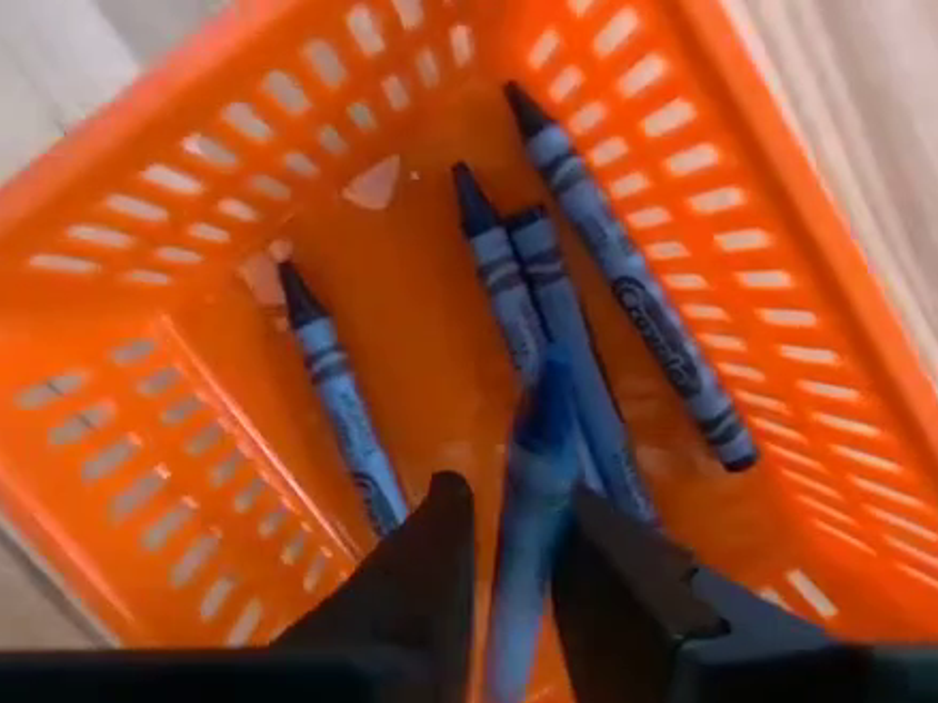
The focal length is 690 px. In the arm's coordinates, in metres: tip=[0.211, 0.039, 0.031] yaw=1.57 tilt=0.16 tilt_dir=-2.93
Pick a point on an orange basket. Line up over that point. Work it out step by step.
Orange basket: at (37, 321)
Where the gripper would land: (509, 432)
Gap right in the picture ≈ -0.078 m
Gap up in the picture ≈ 0.028 m
Picture right, in the arm's axes = (cos(yaw), sin(yaw)) = (cos(1.57), sin(1.57)) = (0.001, 1.000)
Picture up, in the arm's axes = (-sin(yaw), cos(yaw)) = (-1.000, 0.001)
Move = gap right × picture right + gap up × picture up = -0.078 × (0.001, 1.000) + 0.028 × (-1.000, 0.001) = (-0.028, -0.078) m
New position = tip + move = (0.211, 0.039) + (-0.028, -0.078) = (0.183, -0.039) m
Length of the move = √((-0.028)² + (-0.078)²) = 0.083 m
Lined up before moving (within 0.02 m)? 0.083 ≥ 0.02, so no
